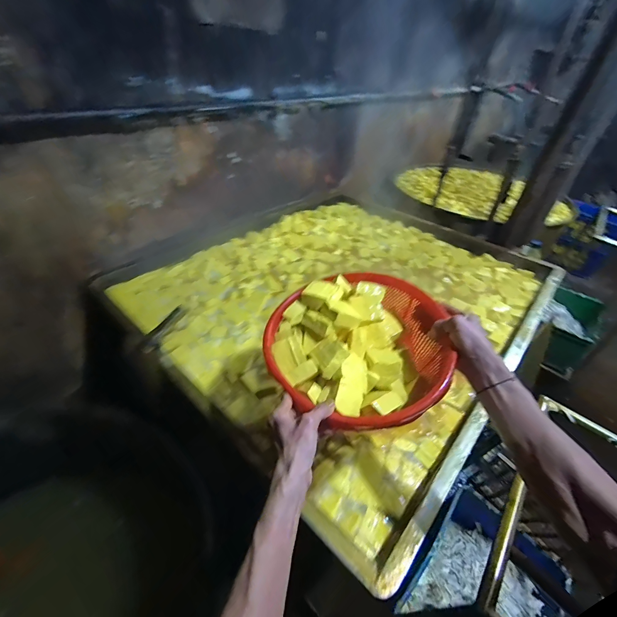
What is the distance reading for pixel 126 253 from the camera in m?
1.035

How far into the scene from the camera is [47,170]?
78.9 centimetres

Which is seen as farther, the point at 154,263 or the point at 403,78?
the point at 403,78

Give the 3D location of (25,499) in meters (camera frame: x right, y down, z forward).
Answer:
(-0.492, 0.332, 0.549)

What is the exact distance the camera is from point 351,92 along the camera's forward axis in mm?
1458

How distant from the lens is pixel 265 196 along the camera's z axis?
133.6cm

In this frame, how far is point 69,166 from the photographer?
0.819 m

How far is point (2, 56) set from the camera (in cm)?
65.3

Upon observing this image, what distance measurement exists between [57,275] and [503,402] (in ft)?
3.844

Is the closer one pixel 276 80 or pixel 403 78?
pixel 276 80

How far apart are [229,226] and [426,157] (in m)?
1.412

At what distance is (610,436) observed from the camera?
680 millimetres

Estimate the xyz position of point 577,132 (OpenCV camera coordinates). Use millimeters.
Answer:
(881, -577, 1020)

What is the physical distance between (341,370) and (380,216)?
122.7 centimetres

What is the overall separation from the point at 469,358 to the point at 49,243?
1.056m

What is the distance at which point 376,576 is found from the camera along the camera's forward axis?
46.2cm

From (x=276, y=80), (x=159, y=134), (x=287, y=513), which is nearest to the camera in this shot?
(x=287, y=513)

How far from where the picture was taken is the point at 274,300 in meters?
1.030

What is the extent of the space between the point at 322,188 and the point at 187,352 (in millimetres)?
1126

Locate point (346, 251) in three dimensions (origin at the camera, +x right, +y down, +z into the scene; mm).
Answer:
(161, -245, 1339)

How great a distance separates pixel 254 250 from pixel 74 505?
34.96 inches

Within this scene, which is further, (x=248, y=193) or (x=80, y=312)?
(x=248, y=193)

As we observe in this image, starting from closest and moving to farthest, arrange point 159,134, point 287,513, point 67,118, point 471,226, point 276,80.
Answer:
point 287,513 < point 67,118 < point 159,134 < point 276,80 < point 471,226
